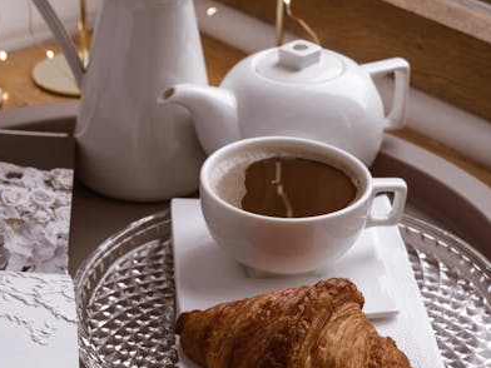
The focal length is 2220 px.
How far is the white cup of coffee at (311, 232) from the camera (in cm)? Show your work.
Endpoints: (200, 203), (405, 203)
Real size ≈ 12.3 cm
Size in pixels = 405 - 200 = 205 px
Depth = focal length * real size / size in pixels = 2220 * 12.3 / 205 = 133.2 cm
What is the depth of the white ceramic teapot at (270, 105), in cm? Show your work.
Endpoints: (161, 96), (404, 113)
Real size ≈ 15.5 cm
Size in pixels = sqrt((404 - 161)^2 + (113 - 96)^2) = 244 px
Depth = focal length * real size / size in pixels = 2220 * 15.5 / 244 = 141.0 cm
